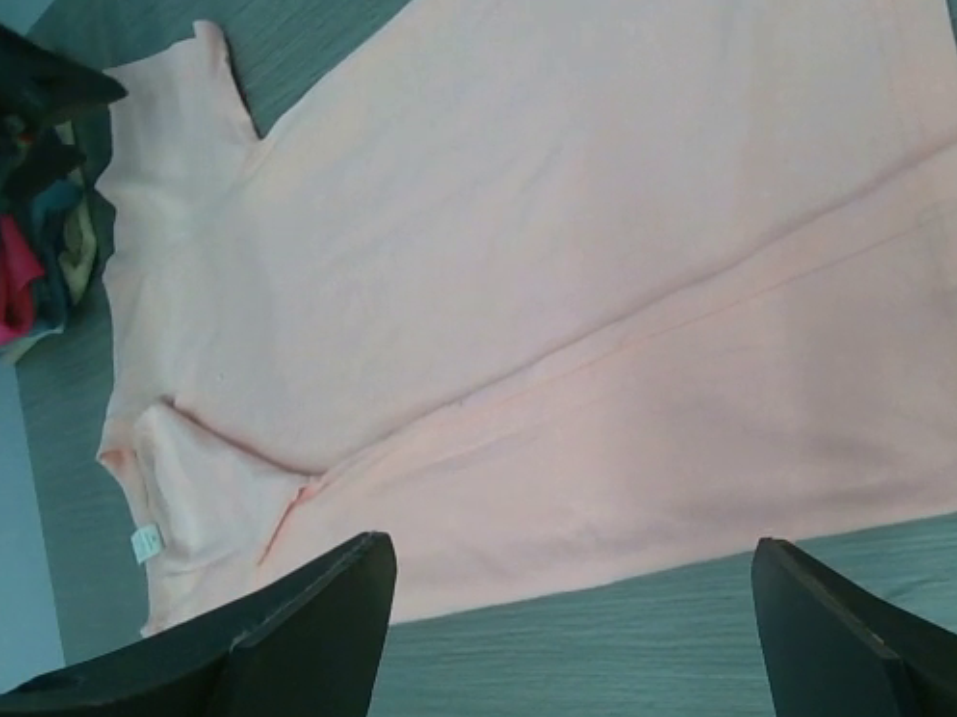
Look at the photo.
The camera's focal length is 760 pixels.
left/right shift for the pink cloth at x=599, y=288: Right: 10mm
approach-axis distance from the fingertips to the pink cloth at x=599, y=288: 211mm
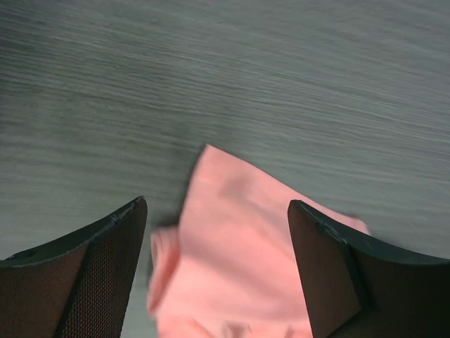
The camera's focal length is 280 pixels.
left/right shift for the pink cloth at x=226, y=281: Right: 4mm
